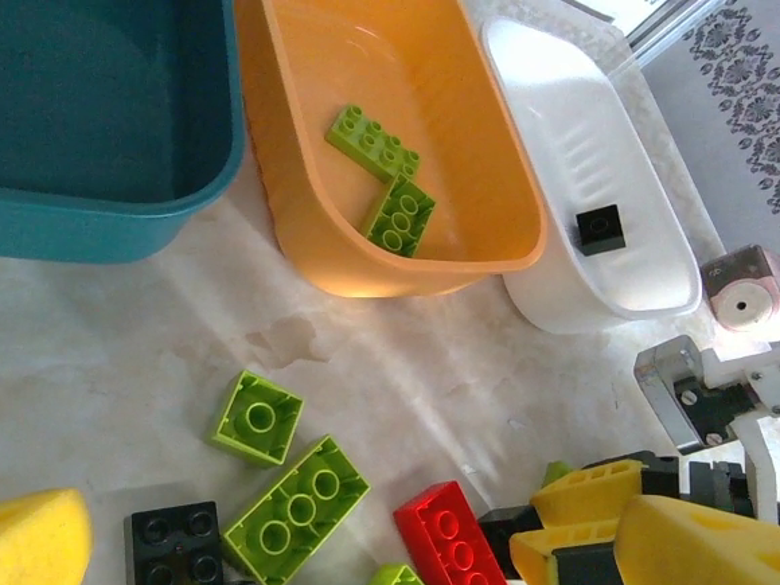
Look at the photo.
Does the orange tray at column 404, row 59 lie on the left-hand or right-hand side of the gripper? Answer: right
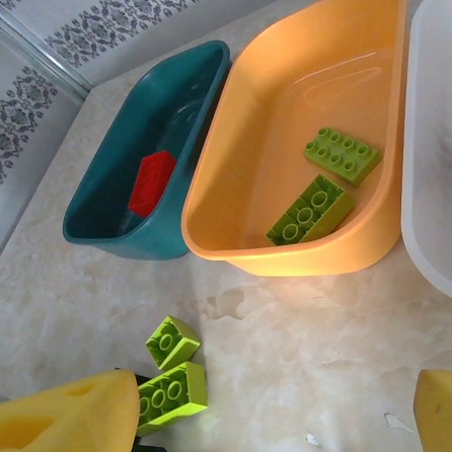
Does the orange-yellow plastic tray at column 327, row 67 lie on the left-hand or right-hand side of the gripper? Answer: right
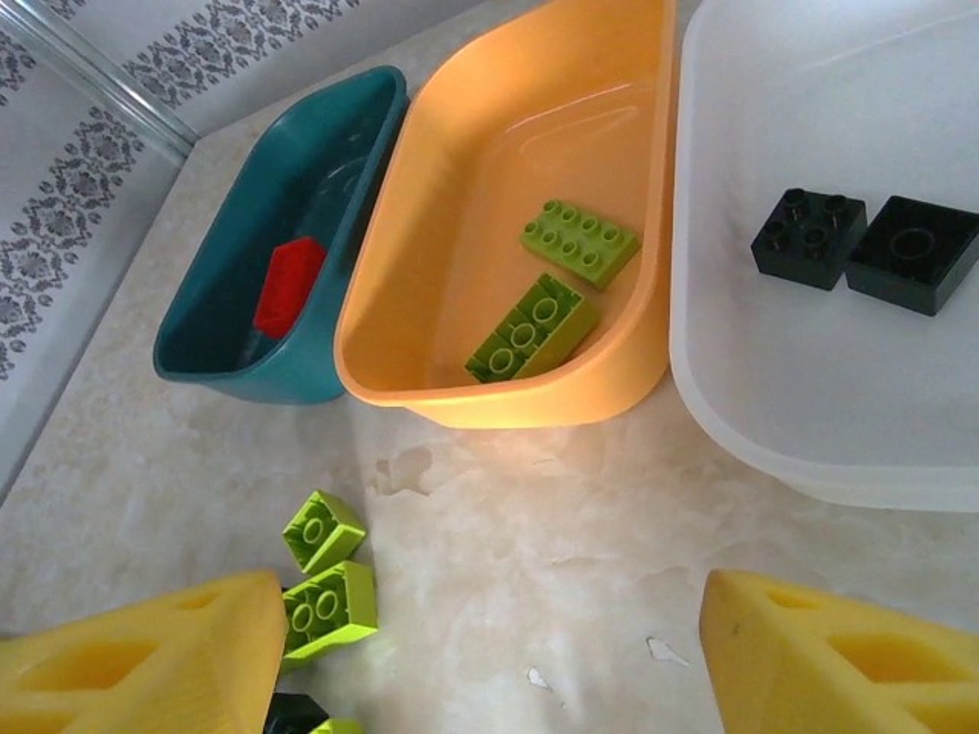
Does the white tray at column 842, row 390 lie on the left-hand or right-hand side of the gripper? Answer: right
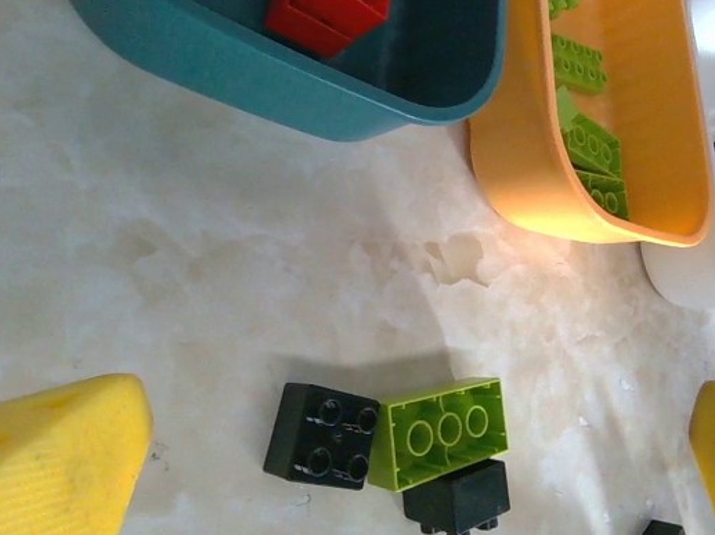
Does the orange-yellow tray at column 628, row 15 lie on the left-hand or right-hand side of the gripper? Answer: right
